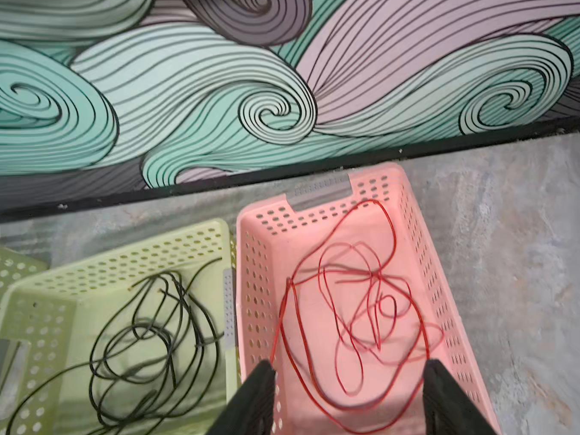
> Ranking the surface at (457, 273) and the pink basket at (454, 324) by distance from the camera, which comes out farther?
The surface at (457, 273).
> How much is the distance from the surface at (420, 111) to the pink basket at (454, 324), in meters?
About 0.28m.
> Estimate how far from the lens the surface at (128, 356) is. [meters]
About 0.43m.
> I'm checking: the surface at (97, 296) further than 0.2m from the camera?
Yep.
